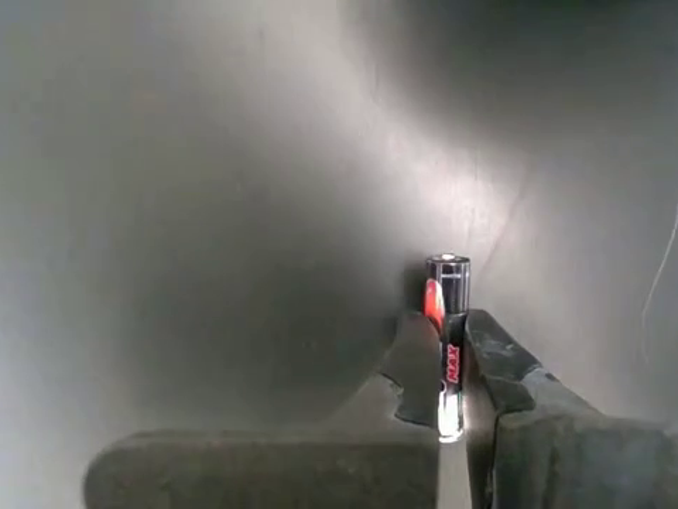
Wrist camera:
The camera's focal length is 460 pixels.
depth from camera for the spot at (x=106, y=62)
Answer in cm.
Close to 12.0 cm.
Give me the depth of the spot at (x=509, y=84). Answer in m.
Close to 0.121 m.
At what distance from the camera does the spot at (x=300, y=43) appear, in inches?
4.7 in or so.
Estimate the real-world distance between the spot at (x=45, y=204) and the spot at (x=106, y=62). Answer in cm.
About 3.8 cm, straight-line.
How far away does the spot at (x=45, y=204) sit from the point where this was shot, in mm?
Depth: 121 mm.
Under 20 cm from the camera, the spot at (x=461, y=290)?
yes
